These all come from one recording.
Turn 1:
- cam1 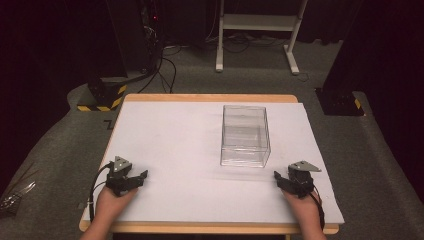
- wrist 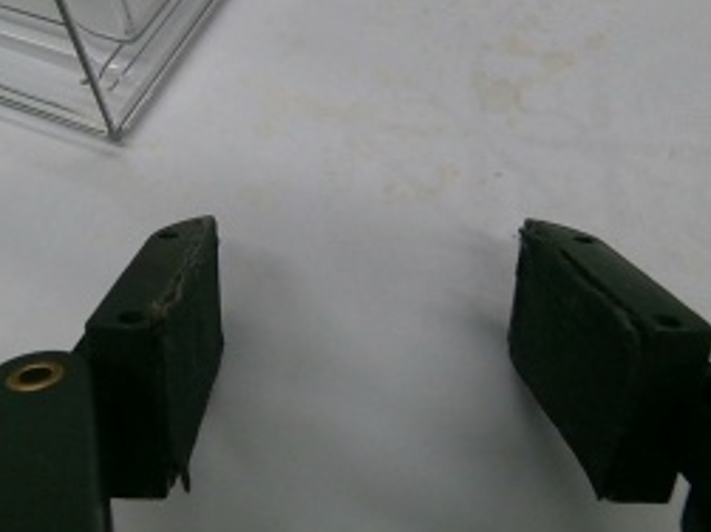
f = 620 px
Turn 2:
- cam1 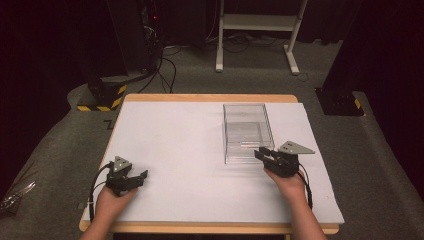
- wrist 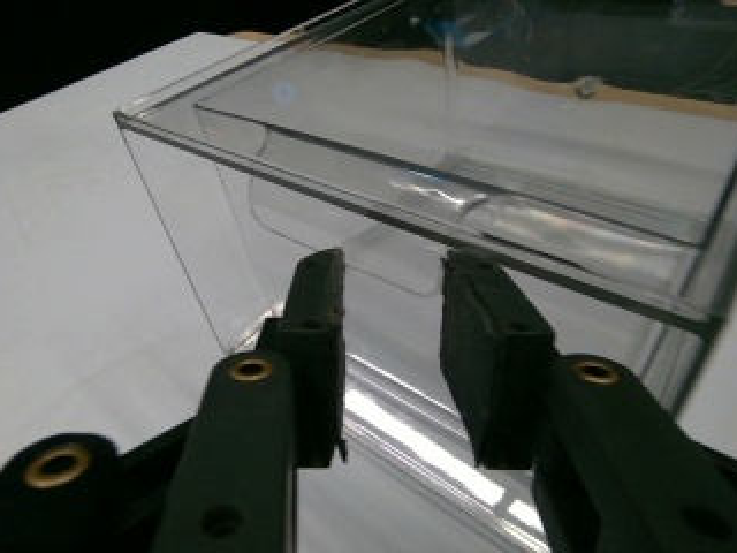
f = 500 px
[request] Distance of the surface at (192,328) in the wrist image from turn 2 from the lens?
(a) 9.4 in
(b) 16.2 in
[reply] a
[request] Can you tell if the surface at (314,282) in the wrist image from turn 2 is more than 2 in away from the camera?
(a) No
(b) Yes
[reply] b
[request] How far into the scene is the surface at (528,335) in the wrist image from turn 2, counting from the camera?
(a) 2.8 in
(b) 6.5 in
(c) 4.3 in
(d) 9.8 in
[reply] a
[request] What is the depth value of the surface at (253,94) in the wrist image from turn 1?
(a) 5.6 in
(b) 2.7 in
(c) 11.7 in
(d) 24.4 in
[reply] a
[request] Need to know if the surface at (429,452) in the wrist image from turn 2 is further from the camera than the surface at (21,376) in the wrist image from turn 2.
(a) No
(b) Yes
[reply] a
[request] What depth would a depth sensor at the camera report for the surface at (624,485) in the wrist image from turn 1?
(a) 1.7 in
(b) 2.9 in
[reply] b
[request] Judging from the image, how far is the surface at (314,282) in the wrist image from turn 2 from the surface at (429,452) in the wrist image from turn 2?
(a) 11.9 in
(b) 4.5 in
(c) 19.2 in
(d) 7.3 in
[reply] b
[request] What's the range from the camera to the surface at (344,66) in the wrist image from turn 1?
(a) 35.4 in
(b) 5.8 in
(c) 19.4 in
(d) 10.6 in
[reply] b
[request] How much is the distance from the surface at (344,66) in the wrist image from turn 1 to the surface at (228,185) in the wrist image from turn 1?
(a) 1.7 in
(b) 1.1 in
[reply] a
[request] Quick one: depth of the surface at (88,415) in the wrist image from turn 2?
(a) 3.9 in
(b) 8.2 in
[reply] b
